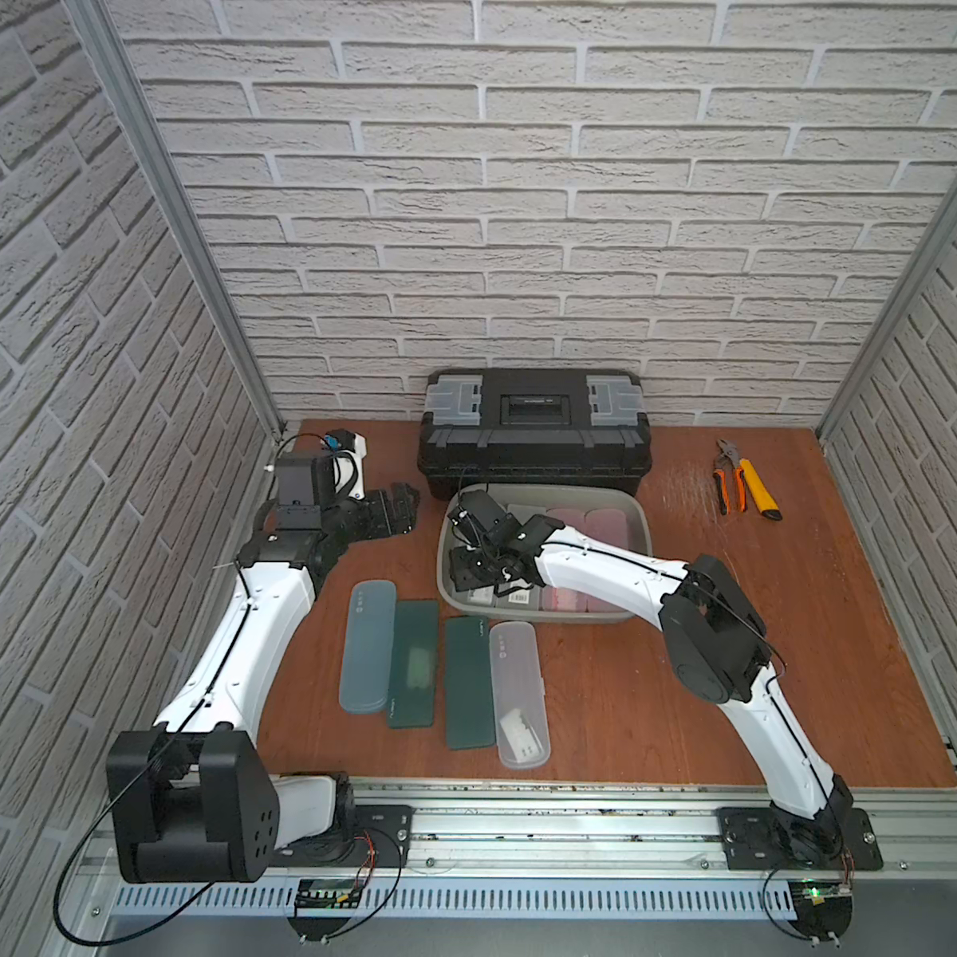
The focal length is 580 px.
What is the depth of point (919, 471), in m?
0.979
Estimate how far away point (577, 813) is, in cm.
78.8
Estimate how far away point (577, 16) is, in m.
0.718
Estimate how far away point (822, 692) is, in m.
0.890
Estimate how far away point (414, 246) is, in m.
0.962
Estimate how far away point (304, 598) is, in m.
0.564
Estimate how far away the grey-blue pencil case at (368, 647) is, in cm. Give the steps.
True size ~ 21.9 cm
Edges: (365, 715), (370, 579)
Apparent size = sqrt((370 - 365)**2 + (715 - 579)**2) = 136 px
Distance from the camera = focal length * true size / apparent size = 580 * 21.9 / 136 = 93.4 cm
